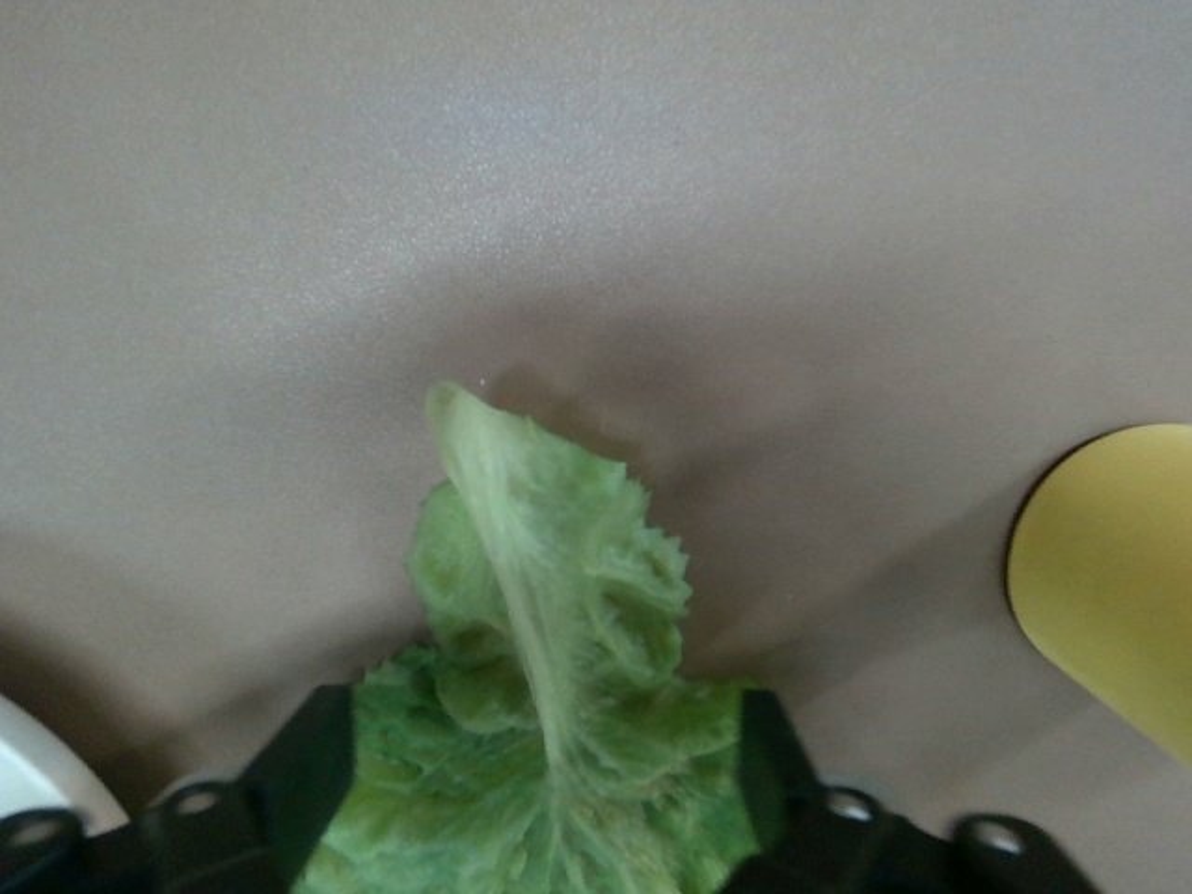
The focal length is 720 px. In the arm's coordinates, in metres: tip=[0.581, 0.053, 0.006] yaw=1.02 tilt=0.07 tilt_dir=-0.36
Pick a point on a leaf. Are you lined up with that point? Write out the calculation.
Leaf: at (541, 636)
Where the gripper would land: (553, 712)
Error right in the picture ≈ -0.002 m
Error up in the picture ≈ 0.024 m
Picture right, in the arm's axes = (cos(yaw), sin(yaw)) = (cos(1.02), sin(1.02)) = (0.523, 0.852)
Picture up, in the arm's axes = (-sin(yaw), cos(yaw)) = (-0.852, 0.523)
Move = error right × picture right + error up × picture up = -0.002 × (0.523, 0.852) + 0.024 × (-0.852, 0.523) = (-0.021, 0.011) m
Goal = tip + move = (0.581, 0.053) + (-0.021, 0.011) = (0.560, 0.064) m
Length of the move = √((-0.021)² + 0.011²) = 0.024 m
Lined up (within 0.02 m)? 0.024 ≥ 0.02, so no
